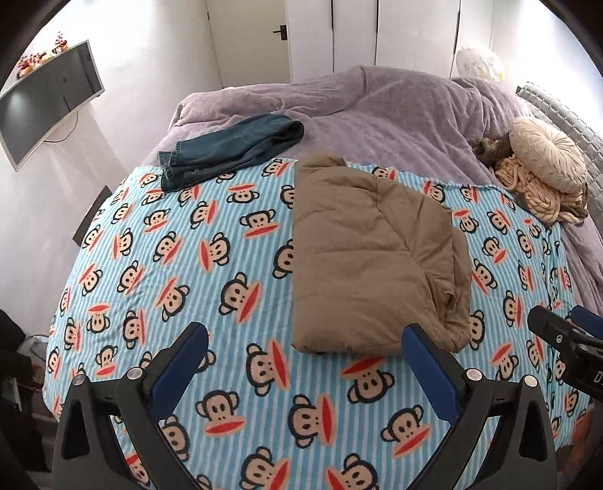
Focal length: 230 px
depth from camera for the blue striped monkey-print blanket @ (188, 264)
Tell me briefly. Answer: 421 millimeters.
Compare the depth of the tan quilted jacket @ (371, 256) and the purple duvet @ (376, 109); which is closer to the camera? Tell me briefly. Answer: Going with the tan quilted jacket.
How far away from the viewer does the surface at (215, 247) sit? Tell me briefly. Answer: The surface at (215, 247) sits about 444 millimeters away.
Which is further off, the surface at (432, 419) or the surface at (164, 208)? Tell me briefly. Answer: The surface at (164, 208) lies farther out.
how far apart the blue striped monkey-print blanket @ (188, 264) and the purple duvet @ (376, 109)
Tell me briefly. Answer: It comes to 878 millimeters.
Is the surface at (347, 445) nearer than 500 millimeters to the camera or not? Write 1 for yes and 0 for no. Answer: 1
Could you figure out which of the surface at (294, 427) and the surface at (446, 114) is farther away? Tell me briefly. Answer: The surface at (446, 114), by depth.
